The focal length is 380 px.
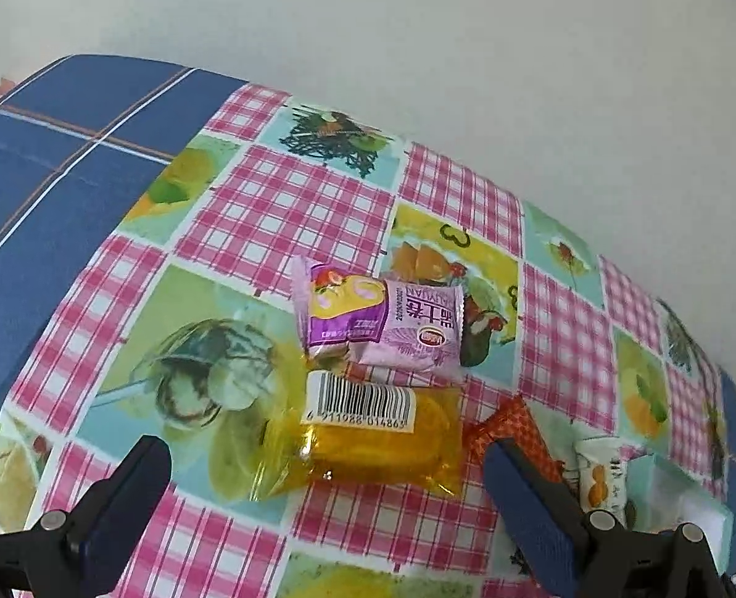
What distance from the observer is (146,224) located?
212mm

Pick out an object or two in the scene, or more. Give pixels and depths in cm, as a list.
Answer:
- crinkled purple foil wrapper [382,323]: 19.2 cm
- white barcode label [359,402]: 15.8 cm

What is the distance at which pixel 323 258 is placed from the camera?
0.240 metres

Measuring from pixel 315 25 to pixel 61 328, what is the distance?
0.320m

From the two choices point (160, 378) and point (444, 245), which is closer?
point (160, 378)

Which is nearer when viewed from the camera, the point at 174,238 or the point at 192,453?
the point at 192,453

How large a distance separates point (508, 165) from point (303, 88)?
8.33 inches

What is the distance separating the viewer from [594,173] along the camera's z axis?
12.76 inches

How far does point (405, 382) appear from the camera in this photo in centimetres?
21.8

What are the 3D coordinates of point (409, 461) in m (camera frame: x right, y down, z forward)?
(0.021, 0.074, 0.164)

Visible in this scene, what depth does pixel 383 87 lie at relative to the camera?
12.42 inches

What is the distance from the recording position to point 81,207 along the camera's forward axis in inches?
7.95

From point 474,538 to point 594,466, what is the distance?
110 mm

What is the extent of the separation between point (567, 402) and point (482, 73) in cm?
28.3

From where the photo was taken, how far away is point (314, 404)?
0.152 metres

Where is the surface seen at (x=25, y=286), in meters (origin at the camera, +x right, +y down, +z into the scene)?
(-0.206, -0.014, 0.161)

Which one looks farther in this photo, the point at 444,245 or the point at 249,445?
the point at 444,245

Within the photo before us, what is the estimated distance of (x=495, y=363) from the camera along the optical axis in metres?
0.249
